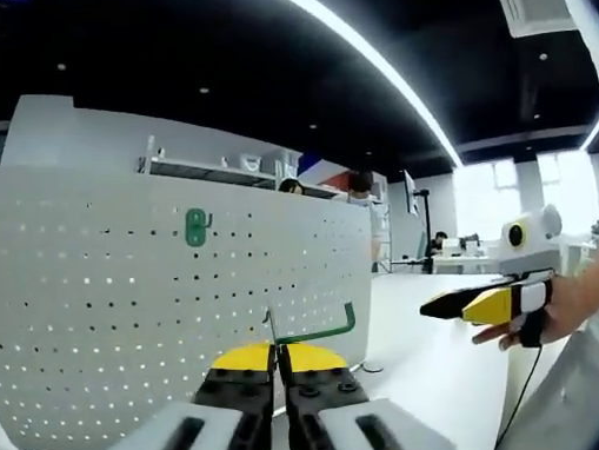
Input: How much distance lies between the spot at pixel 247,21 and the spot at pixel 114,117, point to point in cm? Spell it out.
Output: one hundred seventy-nine centimetres
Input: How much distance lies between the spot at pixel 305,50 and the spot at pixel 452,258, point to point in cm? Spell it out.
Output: three hundred twenty-nine centimetres
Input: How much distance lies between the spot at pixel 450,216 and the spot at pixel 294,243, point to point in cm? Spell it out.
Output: five hundred seventy-three centimetres
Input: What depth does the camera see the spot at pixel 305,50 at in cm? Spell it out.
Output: one hundred ninety-five centimetres
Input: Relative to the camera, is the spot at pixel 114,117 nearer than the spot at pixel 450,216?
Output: yes
